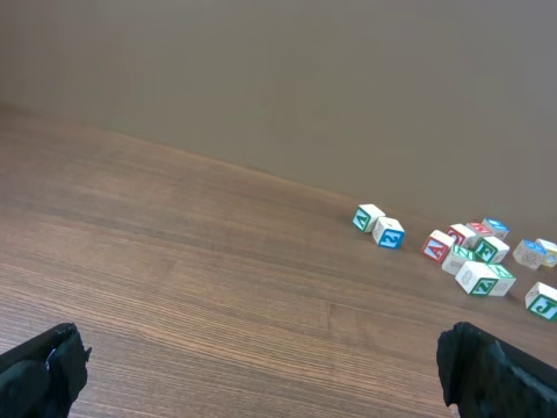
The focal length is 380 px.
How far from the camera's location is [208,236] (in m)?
0.436

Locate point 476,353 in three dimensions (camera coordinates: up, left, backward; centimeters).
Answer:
(-3.3, -4.4, -8.5)

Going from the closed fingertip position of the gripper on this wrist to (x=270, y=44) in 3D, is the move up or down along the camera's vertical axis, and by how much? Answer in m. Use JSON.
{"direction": "up", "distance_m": 0.269}

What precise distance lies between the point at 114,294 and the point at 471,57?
0.543 metres

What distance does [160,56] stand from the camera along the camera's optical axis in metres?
0.556

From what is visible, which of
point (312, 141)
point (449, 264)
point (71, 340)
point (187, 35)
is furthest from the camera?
point (312, 141)

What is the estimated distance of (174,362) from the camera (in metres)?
0.282

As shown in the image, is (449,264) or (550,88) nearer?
(449,264)

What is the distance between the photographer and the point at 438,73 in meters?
0.544

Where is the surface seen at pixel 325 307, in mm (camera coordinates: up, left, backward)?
(-99, -47, -383)

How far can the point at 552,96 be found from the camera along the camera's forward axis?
0.549m

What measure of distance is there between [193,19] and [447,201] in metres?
0.491

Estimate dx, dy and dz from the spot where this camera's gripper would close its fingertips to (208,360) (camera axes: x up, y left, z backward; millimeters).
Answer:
(-84, 51, -197)

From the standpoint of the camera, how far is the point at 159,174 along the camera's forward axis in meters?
0.534

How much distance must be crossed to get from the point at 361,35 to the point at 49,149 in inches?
18.18

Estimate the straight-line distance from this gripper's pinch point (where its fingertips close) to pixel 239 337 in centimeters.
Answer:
24.0

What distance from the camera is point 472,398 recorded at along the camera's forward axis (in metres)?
0.087

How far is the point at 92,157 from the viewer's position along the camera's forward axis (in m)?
0.525

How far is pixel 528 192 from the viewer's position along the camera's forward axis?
0.621 m

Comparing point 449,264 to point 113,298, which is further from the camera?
point 449,264

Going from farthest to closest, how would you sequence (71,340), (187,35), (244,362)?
1. (187,35)
2. (244,362)
3. (71,340)

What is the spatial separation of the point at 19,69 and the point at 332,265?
22.43 inches

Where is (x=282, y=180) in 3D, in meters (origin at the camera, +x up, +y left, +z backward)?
(0.047, -0.006, -0.626)

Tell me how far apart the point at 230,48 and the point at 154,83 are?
131mm

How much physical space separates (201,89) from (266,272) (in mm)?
321

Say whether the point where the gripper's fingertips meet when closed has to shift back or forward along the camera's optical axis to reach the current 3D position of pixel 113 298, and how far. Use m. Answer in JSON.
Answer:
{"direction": "forward", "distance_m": 0.223}

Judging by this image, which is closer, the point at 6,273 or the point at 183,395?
the point at 183,395
